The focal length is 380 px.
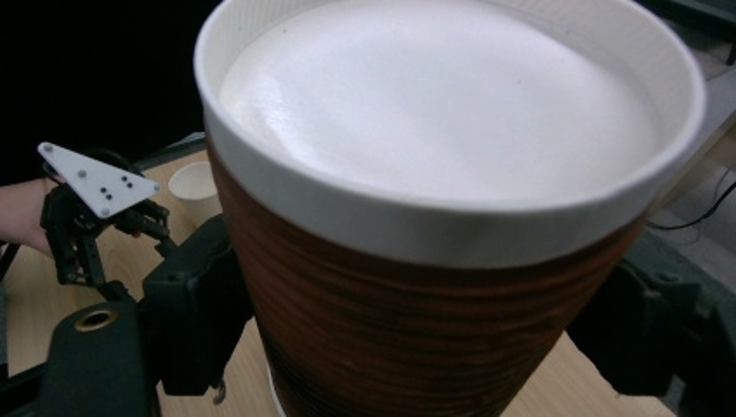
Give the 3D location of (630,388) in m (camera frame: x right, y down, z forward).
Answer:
(0.049, 0.034, 0.070)

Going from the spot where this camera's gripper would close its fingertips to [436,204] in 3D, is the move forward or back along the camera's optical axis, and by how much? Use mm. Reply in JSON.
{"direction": "back", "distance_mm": 73}

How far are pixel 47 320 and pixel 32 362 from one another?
0.051m

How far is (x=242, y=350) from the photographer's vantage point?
1.457ft

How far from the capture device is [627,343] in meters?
0.069

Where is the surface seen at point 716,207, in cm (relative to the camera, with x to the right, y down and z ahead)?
(131.3, -0.2, 141.0)

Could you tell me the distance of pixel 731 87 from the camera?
3.672ft

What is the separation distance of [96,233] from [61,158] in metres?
0.083

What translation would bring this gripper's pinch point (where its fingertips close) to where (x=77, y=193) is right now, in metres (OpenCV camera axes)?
(-0.254, -0.019, 0.204)

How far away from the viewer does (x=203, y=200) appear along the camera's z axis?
48.5 centimetres

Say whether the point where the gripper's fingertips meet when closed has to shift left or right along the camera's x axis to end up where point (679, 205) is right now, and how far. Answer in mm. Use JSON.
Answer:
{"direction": "right", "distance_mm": 1193}

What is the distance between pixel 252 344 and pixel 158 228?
0.172m

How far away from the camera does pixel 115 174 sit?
32.5 cm

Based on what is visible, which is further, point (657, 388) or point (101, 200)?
point (101, 200)

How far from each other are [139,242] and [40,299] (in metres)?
0.128

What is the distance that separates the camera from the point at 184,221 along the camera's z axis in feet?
1.848

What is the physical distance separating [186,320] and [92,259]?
358mm

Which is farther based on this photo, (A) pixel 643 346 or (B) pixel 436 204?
(A) pixel 643 346

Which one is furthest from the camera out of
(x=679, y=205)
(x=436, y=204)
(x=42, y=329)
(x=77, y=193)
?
(x=679, y=205)

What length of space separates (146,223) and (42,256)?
0.853ft

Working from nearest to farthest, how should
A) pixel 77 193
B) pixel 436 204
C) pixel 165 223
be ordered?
pixel 436 204 → pixel 77 193 → pixel 165 223

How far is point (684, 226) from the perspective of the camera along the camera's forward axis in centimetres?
137.2

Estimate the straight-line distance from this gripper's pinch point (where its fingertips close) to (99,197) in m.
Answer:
0.311

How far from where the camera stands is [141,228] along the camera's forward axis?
38.8cm

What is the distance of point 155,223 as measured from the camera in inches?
15.65

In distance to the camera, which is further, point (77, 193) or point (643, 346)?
point (77, 193)

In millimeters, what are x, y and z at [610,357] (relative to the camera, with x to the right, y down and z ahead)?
(47, 29, 73)
